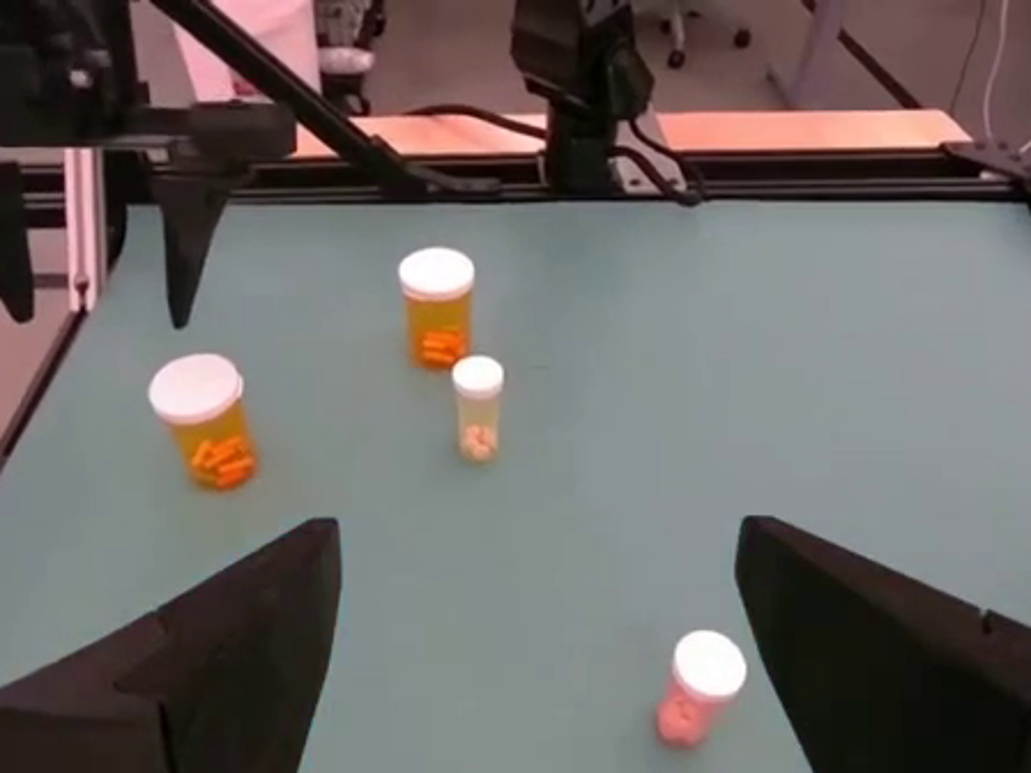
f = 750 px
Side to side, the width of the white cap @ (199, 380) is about 4.4 centimeters.
